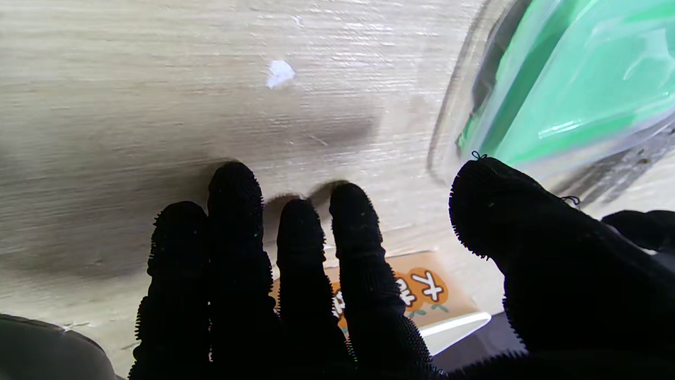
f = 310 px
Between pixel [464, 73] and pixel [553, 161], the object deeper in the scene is pixel [553, 161].
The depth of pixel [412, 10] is 3.5 inches.
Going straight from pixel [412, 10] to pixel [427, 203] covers 4.3 inches.
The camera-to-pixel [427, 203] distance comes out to 7.0 inches.
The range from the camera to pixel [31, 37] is 2.6 inches.
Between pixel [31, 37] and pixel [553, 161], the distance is 9.4 inches.
